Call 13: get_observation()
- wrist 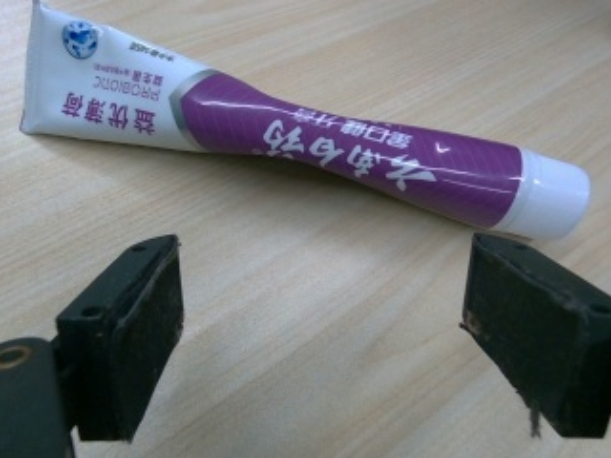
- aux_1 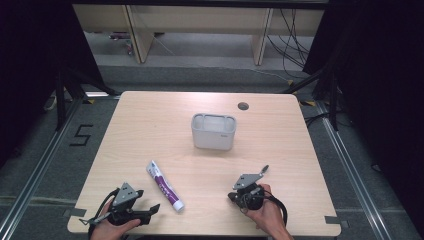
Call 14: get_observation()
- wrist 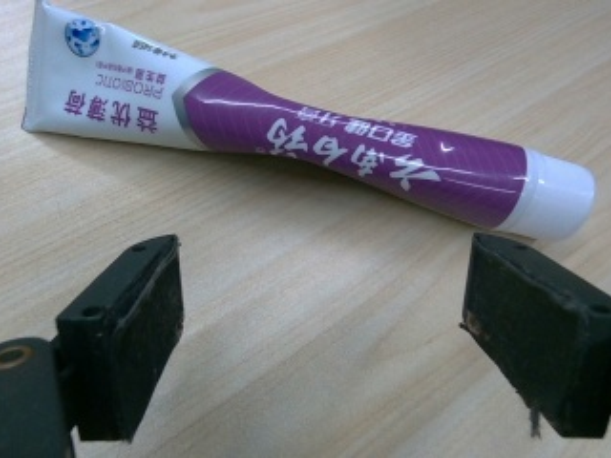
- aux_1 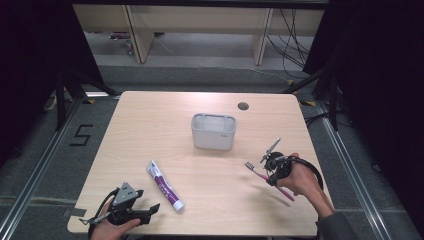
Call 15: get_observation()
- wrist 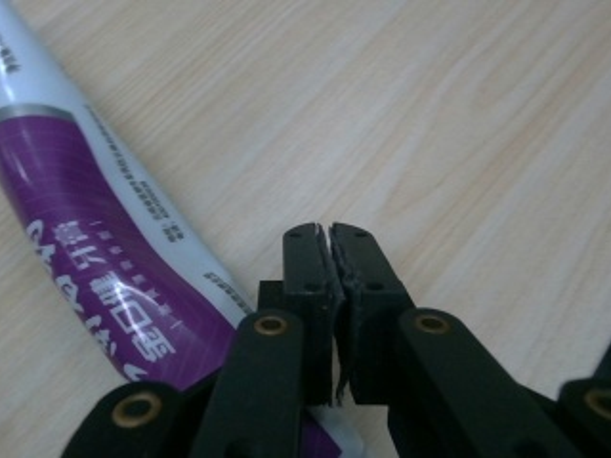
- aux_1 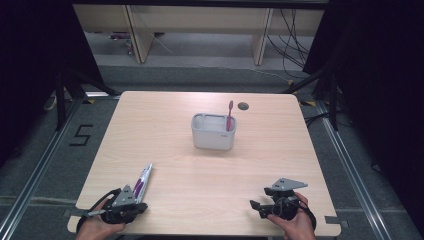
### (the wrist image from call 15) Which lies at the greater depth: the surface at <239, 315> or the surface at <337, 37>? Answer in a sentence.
My answer is the surface at <337, 37>.

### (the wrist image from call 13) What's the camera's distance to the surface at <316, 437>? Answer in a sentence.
I'd estimate 11.2 centimeters.

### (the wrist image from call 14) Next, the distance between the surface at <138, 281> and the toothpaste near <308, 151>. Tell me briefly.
7.4 centimeters or so.

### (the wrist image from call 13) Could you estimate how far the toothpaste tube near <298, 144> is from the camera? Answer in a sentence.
That's 13.1 centimeters.

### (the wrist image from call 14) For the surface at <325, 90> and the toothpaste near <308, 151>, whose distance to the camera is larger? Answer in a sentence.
The surface at <325, 90> sits farther back.

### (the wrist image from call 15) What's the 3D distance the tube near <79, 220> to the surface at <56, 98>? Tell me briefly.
Straight line: 3.6 centimeters.

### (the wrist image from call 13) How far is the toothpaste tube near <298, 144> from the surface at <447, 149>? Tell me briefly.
4.7 centimeters

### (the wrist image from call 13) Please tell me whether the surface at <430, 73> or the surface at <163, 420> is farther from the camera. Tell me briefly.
The surface at <430, 73>.

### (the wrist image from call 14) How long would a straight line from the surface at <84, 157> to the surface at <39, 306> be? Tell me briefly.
~5.7 centimeters

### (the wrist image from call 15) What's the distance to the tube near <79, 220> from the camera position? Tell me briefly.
Roughly 10.0 centimeters from the viewpoint.

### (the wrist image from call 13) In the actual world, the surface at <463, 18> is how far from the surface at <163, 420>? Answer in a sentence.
I get 23.6 centimeters.

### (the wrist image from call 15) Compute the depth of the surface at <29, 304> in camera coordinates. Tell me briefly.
About 11.3 centimeters from the camera.

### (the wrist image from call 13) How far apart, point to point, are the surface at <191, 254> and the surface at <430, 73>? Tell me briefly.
About 14.1 centimeters.

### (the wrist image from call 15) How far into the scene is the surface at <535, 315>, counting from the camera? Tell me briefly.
Depth: 11.6 centimeters.

